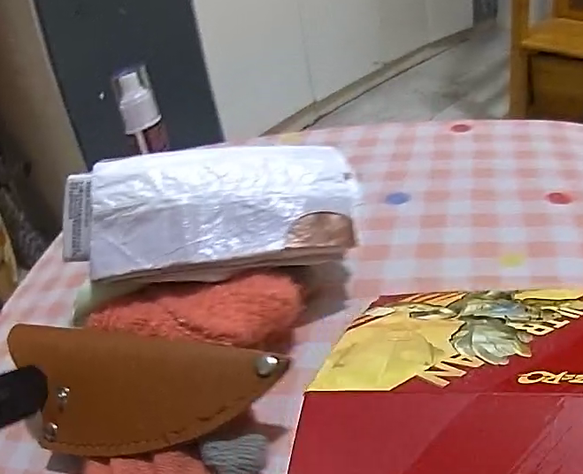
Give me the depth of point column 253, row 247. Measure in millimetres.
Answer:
about 235 millimetres
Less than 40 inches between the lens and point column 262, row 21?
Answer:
nope
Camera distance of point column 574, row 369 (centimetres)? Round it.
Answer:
about 11 centimetres
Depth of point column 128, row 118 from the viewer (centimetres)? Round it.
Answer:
about 46 centimetres
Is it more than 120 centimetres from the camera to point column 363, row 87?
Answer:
yep
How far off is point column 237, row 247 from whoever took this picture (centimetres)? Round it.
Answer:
about 23 centimetres
